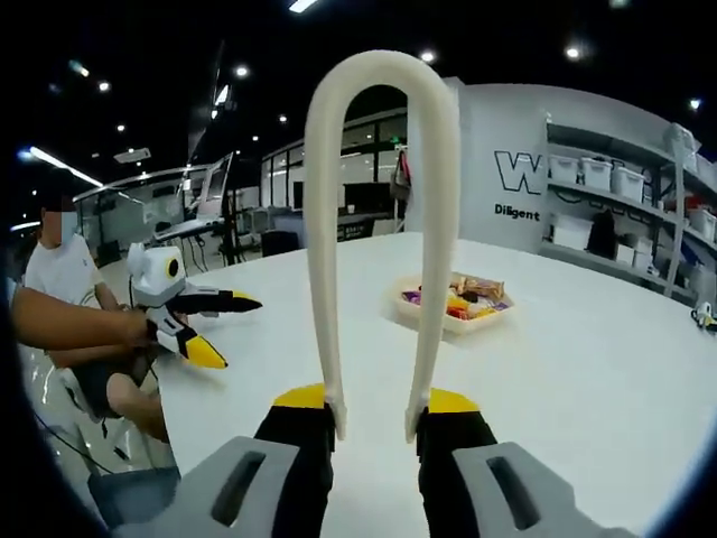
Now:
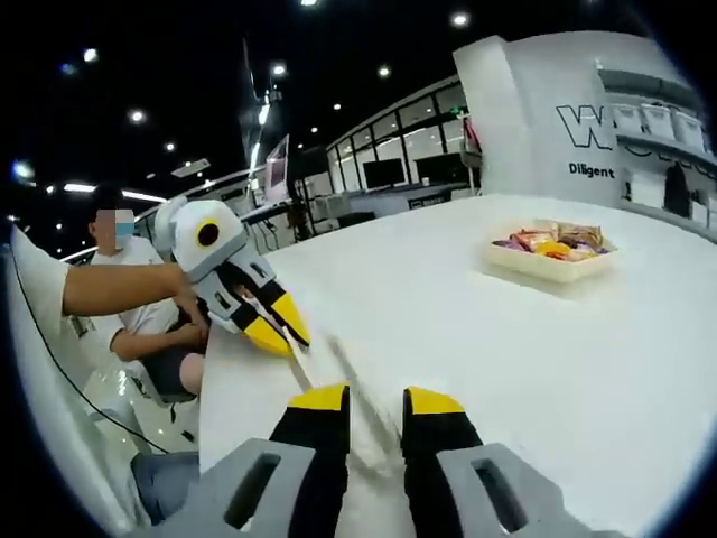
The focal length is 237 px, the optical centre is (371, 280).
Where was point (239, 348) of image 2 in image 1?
[187, 375]
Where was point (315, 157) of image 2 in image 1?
[250, 167]
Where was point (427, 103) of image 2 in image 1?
[369, 130]
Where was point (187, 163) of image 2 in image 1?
[130, 149]
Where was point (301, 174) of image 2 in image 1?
[235, 185]
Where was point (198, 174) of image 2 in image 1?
[138, 163]
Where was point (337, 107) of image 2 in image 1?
[283, 119]
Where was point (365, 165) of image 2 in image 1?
[296, 183]
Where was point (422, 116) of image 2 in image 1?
[362, 141]
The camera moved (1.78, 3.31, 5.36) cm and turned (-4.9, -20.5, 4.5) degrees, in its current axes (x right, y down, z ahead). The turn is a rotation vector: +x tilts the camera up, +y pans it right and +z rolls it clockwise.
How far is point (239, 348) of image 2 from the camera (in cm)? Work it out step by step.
In image 1: (187, 375)
Lens distortion: too large to triangulate
Estimated depth ≈ 21.9 cm
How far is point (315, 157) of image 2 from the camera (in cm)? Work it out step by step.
In image 1: (250, 167)
Lens distortion: too large to triangulate
Estimated depth ≈ 238.2 cm
